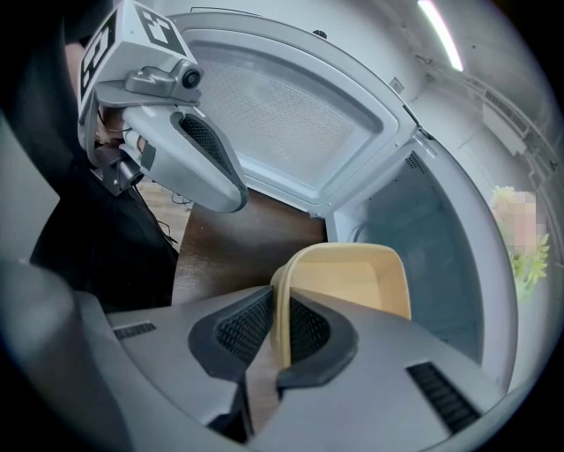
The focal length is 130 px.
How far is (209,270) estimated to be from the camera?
0.17 metres

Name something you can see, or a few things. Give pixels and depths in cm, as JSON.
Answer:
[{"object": "microwave door", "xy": [290, 123], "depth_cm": 15.3}]

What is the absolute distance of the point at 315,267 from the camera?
0.15m

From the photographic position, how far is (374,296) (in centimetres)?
15.0

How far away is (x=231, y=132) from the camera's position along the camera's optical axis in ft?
0.57

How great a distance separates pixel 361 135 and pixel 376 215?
213 millimetres

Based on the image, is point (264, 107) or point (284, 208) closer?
point (264, 107)

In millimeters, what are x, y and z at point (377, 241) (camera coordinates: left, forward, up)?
(-234, 283, -45)

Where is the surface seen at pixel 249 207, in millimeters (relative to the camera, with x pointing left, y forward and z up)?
(59, 240, 30)

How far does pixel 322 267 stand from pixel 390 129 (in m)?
0.19

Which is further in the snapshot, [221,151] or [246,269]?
[246,269]

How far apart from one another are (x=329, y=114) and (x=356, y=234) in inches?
9.06

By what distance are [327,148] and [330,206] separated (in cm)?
11.5

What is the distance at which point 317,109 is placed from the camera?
0.13 m

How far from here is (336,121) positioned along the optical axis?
0.14 meters

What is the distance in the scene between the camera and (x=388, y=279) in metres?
0.14

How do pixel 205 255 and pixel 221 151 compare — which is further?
pixel 205 255

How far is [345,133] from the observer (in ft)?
0.49
